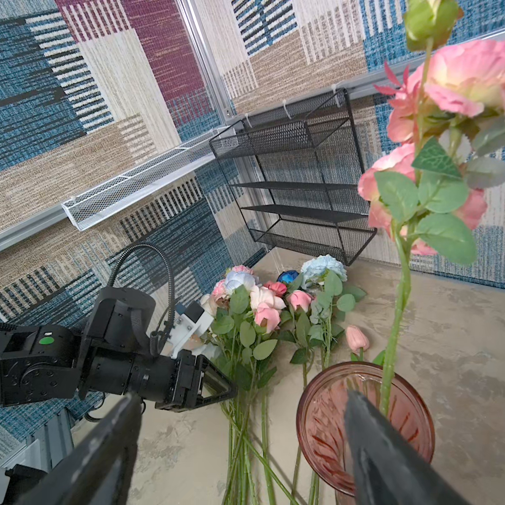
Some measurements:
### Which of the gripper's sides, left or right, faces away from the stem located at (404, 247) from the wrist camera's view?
left

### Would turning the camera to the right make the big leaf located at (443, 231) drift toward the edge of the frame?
no

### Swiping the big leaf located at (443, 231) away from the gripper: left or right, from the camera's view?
right

